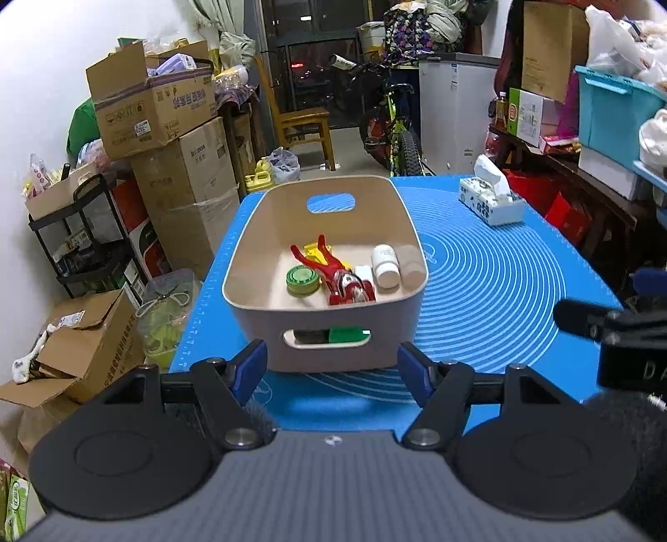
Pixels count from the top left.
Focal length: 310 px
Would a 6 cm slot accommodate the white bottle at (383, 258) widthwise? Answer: Yes
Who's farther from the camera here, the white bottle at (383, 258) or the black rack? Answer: black rack
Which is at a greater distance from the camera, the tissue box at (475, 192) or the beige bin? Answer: tissue box
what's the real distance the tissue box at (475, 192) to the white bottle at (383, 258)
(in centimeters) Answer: 30.0
